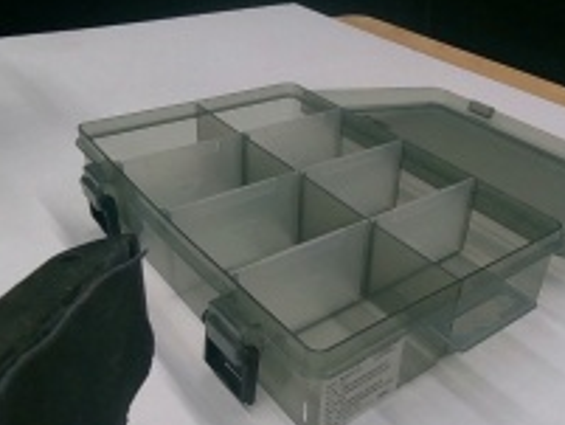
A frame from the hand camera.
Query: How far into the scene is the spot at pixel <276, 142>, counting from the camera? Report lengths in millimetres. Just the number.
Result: 322
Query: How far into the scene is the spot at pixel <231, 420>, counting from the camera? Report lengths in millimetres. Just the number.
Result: 210
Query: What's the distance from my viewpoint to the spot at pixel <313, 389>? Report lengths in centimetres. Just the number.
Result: 18.7
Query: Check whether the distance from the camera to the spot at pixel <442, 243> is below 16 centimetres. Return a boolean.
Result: false
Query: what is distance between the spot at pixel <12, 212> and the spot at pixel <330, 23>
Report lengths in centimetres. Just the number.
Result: 42.7
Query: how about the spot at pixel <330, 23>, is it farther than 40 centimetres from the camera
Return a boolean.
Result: true
